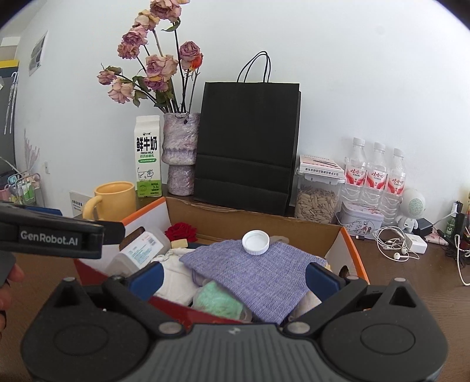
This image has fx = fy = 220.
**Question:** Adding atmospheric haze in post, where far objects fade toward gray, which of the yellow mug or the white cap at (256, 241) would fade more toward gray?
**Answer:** The yellow mug.

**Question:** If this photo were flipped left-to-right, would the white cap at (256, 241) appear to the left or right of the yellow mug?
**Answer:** Left.

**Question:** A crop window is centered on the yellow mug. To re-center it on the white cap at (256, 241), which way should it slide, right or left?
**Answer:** Right.

